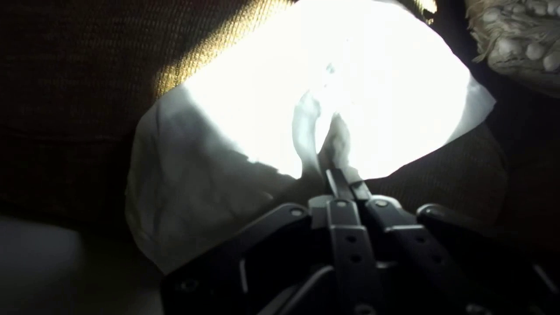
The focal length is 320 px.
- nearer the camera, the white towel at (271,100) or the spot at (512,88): the white towel at (271,100)
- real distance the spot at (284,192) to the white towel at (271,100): 4.8cm
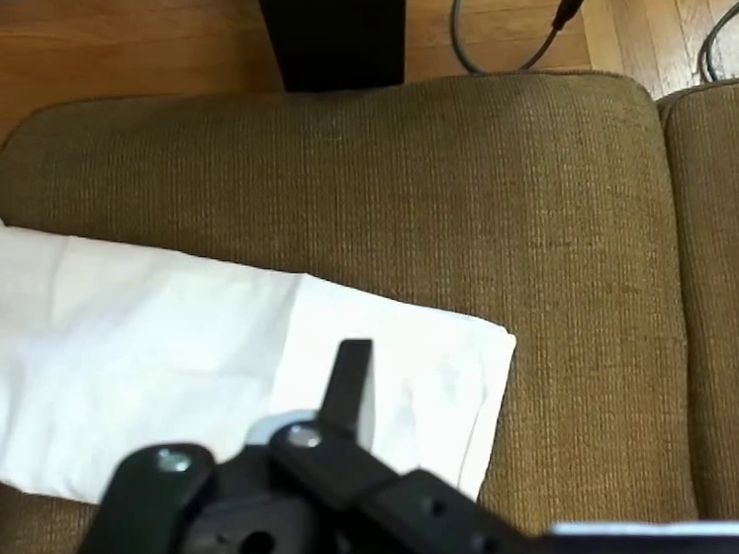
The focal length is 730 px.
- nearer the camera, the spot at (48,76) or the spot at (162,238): the spot at (162,238)
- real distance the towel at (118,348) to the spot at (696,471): 43.2cm
